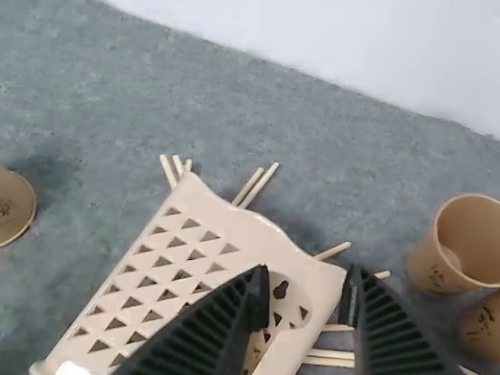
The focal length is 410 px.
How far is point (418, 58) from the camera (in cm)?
46.6
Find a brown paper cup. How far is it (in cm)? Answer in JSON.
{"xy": [475, 245], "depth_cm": 38.7}
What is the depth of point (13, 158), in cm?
42.2
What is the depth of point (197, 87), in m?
0.498
